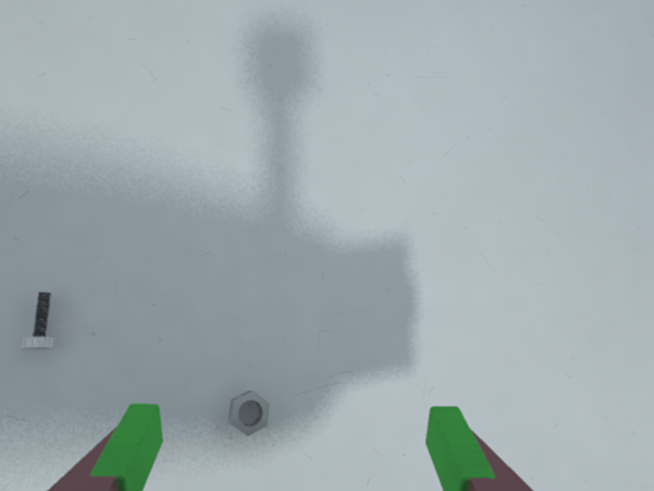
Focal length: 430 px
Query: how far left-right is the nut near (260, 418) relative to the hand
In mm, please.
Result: Around 16mm left.
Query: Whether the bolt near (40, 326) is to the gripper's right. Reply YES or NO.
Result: NO
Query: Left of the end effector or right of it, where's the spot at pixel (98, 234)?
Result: That's left.
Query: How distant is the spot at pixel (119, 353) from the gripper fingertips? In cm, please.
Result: 8.9cm away.
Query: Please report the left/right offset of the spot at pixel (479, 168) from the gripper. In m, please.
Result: Close to 0.119m right.
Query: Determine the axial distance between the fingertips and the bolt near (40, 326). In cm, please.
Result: Roughly 3.9cm.
